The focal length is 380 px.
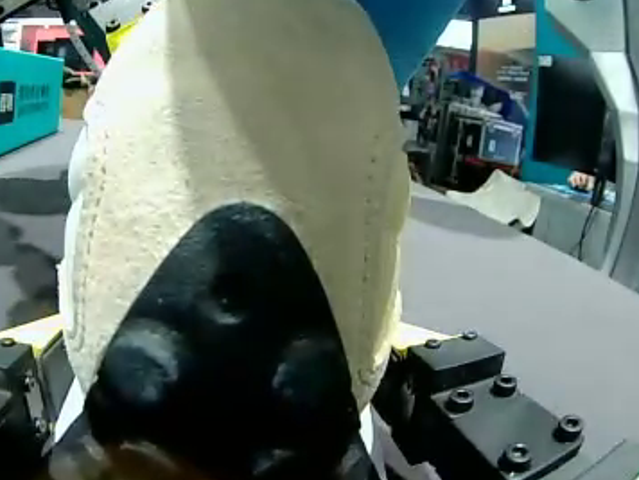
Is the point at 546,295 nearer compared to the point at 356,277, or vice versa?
the point at 356,277

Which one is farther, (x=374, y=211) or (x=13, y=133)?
(x=13, y=133)

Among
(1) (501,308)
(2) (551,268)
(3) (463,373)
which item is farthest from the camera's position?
(2) (551,268)

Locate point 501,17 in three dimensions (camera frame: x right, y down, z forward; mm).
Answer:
(2787, -2931, 4289)

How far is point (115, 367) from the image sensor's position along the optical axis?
0.173 feet

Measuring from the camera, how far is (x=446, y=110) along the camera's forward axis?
3643mm

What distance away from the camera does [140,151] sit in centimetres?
5.4

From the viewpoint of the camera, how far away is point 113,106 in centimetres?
5.4

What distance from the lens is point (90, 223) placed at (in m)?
0.055

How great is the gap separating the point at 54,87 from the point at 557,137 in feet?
4.496

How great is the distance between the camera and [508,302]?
22.8 centimetres

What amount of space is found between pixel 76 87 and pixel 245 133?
10.848 ft

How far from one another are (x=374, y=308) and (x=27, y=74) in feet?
1.827

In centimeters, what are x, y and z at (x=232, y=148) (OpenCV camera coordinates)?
(-1.3, -1.4, 5.6)

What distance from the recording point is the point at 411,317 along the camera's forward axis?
0.647 ft

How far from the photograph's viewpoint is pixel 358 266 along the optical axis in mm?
66

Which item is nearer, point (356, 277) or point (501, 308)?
point (356, 277)

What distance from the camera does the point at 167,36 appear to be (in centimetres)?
5.3

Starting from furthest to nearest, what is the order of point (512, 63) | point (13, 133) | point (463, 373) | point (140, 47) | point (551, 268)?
point (512, 63) → point (13, 133) → point (551, 268) → point (463, 373) → point (140, 47)

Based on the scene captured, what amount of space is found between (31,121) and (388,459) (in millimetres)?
593

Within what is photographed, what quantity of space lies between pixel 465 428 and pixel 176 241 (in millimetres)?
59

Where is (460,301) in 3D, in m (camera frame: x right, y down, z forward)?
(0.089, 0.039, 0.224)

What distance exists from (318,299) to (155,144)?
36 millimetres
